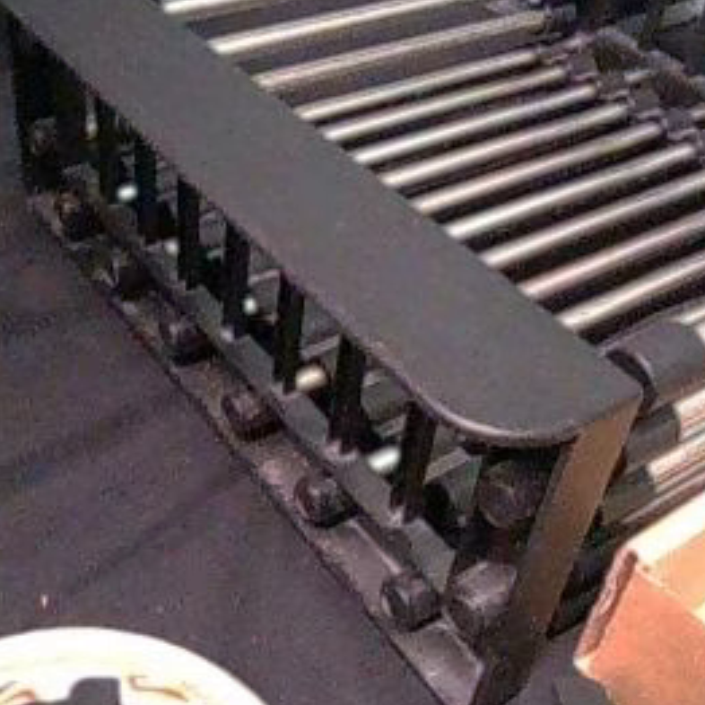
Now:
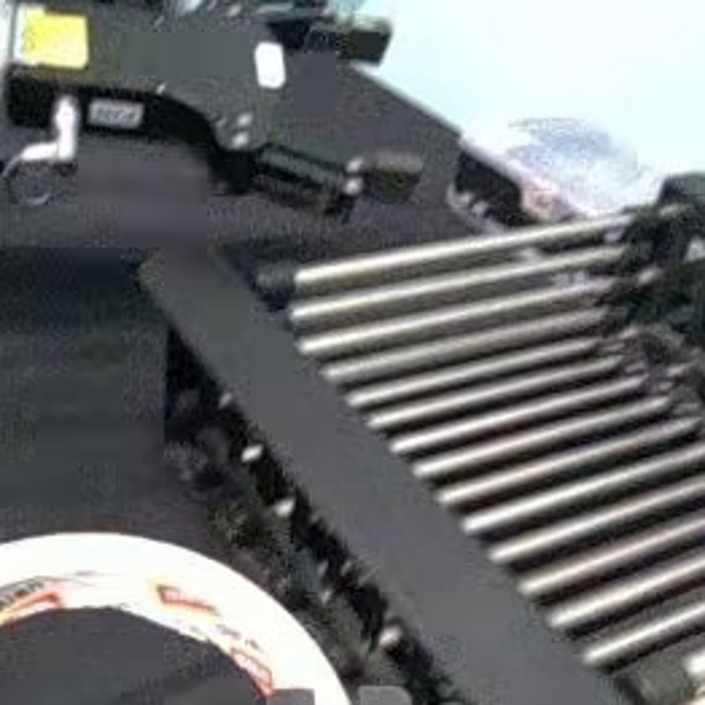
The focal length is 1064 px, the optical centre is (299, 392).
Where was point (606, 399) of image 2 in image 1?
[557, 109]
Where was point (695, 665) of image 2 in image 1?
[702, 332]
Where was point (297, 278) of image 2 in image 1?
out of view
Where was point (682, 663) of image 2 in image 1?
[686, 327]
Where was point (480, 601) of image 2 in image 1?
[425, 267]
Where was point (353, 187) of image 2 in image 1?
out of view
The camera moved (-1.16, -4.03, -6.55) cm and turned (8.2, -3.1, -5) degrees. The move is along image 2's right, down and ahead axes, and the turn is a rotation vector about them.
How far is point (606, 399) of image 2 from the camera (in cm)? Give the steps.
In image 1: (557, 109)
Lens distortion: small
Without the rotation = (557, 109) rotated by (-8.2, 3.1, 5) degrees = (628, 289)
Disparity in y = 289 − 399 = -110 px
Pixels from centre = 289 − 392 = -103 px
Depth = (focal length × move down − pixels from centre × move ahead) / disparity = (1064 × (-4.03) − (-103) × (-6.55)) / (-110) = (-4287.92 − 674.65) / (-110) = -4962.57 / (-110) = 45.1 cm
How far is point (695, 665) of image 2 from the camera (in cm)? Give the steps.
In image 1: (702, 332)
Lens distortion: small
Without the rotation = (702, 332) rotated by (-8.2, 3.1, 5) degrees = (768, 524)
Disparity in y = 524 − 665 = -141 px
Pixels from centre = 524 − 392 = 132 px
Depth = (focal length × move down − pixels from centre × move ahead) / disparity = (1064 × (-4.03) − 132 × (-6.55)) / (-141) = (-4287.92 − (-864.6)) / (-141) = -3423.32 / (-141) = 24.3 cm
